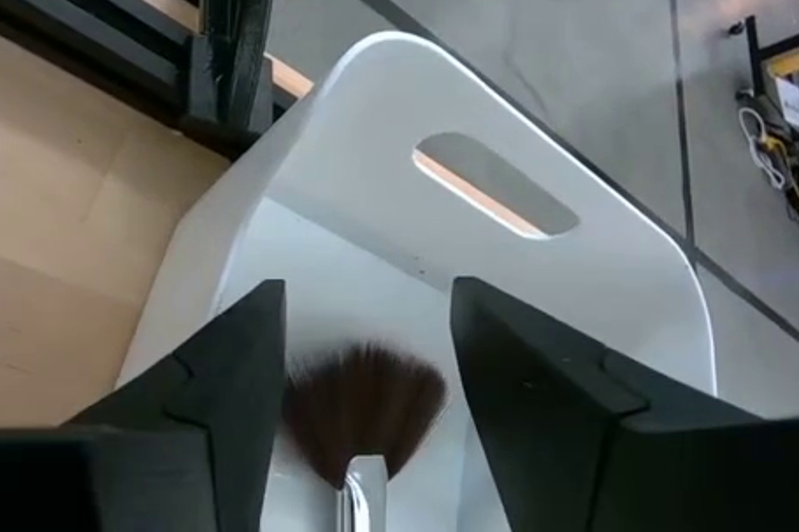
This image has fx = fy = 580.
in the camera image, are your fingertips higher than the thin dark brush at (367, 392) yes
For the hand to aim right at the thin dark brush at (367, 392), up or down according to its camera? down
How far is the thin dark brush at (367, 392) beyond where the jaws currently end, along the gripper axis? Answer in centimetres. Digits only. 4.2
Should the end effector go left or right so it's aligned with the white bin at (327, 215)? left
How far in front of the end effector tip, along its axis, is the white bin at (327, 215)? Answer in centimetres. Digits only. 7.6
